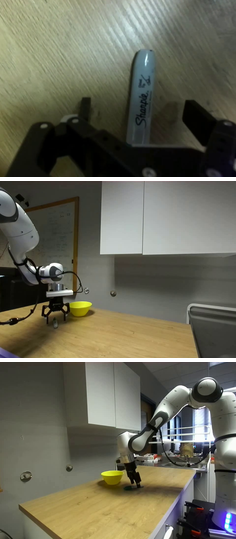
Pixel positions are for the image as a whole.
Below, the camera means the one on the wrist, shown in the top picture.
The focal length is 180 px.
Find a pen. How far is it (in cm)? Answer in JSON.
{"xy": [142, 98], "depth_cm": 16.2}
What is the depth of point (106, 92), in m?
0.172
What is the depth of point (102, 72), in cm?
17.0
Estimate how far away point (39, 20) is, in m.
0.166
